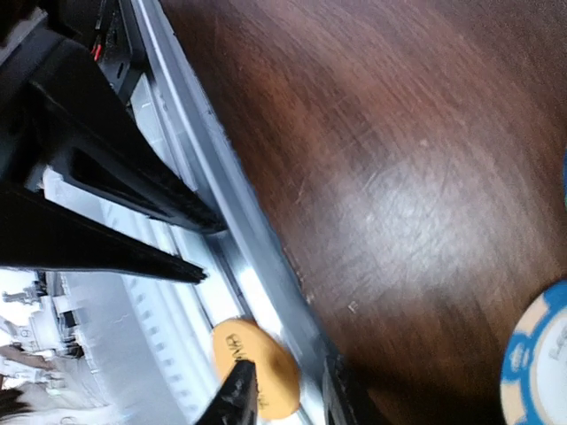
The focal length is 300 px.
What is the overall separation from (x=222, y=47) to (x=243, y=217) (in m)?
0.065

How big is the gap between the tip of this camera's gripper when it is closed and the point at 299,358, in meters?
0.005

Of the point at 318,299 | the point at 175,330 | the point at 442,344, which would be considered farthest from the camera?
the point at 175,330

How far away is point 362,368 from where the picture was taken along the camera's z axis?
3.11 inches

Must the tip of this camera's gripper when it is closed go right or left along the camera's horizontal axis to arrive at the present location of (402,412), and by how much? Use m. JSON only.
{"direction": "right", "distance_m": 0.033}

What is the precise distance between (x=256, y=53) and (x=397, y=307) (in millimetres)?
89

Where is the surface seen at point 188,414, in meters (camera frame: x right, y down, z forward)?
(-0.065, 0.134, 0.158)

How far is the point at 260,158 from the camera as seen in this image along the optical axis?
0.312ft

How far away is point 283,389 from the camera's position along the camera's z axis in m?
0.095

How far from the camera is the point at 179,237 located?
13.2 centimetres

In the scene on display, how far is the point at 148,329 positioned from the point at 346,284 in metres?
0.152

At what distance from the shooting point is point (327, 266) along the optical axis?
0.274ft

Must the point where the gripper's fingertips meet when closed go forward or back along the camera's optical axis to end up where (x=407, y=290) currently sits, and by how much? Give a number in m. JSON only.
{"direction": "back", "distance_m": 0.023}

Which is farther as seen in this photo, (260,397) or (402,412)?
(260,397)

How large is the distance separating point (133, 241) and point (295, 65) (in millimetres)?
69

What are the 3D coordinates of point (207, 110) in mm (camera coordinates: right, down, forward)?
(-31, -39, 110)

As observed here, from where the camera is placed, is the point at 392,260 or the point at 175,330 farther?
the point at 175,330

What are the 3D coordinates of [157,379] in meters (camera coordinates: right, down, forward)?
(-0.095, 0.123, 0.181)

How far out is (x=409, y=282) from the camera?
0.068 m

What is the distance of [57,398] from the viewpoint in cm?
51.7

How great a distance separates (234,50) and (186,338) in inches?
5.31

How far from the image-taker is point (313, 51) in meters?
0.078

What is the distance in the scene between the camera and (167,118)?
0.129m

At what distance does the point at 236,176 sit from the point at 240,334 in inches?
2.34

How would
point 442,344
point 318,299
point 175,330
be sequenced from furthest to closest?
1. point 175,330
2. point 318,299
3. point 442,344

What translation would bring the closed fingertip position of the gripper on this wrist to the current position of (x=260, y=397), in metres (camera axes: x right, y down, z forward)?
(-0.012, 0.019, 0.010)

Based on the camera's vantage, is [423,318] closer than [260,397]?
Yes
